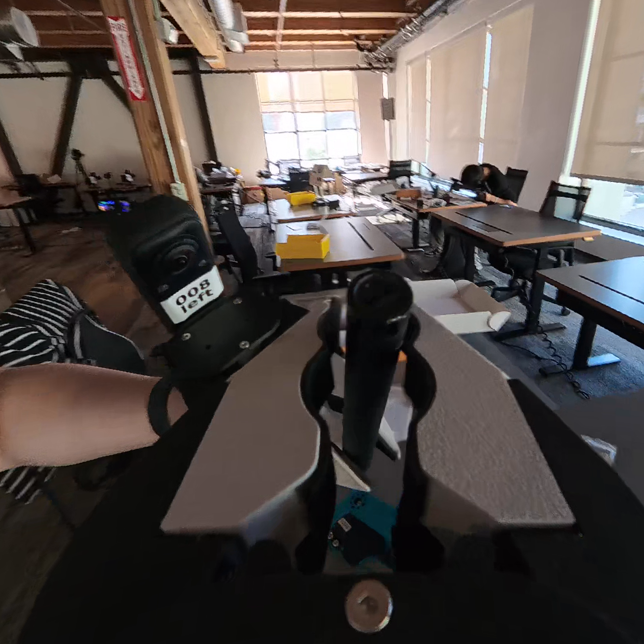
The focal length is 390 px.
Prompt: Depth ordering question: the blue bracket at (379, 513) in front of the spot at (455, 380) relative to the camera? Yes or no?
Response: No.

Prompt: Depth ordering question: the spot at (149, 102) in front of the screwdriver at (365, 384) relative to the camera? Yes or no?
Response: No.

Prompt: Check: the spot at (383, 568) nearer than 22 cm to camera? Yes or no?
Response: No.

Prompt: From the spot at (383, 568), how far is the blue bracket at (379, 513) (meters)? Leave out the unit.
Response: 0.048

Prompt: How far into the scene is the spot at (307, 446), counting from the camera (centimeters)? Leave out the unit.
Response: 7.7

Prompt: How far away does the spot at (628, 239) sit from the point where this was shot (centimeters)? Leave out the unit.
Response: 377.0

